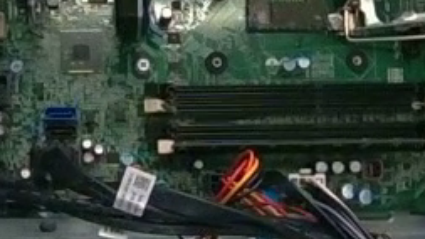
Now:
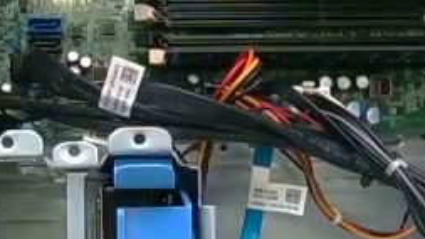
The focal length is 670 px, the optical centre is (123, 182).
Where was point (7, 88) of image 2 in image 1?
[26, 174]
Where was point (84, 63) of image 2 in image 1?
[98, 149]
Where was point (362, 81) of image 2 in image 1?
[355, 166]
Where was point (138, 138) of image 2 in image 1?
out of view
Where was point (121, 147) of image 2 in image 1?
out of view
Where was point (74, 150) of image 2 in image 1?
out of view
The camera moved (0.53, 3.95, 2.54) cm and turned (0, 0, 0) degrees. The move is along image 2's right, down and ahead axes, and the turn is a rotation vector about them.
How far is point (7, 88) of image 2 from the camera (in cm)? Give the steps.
In image 1: (26, 174)
Lens distortion: small
Corrected for the turn = (26, 174) rotated by (0, 0, 0) degrees = (26, 174)
Parallax in y = 174 - 88 = 86 px
Pixels from centre = 174 - 182 = -8 px
Depth = (focal length · move down - pixels from centre · move ahead) / parallax = (670 · 3.95 - (-8) · 2.54) / 86 = (2646.5 - (-20.32)) / 86 = 2666.82 / 86 = 31.0 cm
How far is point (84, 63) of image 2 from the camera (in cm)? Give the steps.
In image 1: (98, 149)
Lens distortion: small
Corrected for the turn = (98, 149) rotated by (0, 0, 0) degrees = (98, 149)
Parallax in y = 149 - 63 = 86 px
Pixels from centre = 149 - 182 = -33 px
Depth = (focal length · move down - pixels from centre · move ahead) / parallax = (670 · 3.95 - (-33) · 2.54) / 86 = (2646.5 - (-83.82)) / 86 = 2730.32 / 86 = 31.7 cm
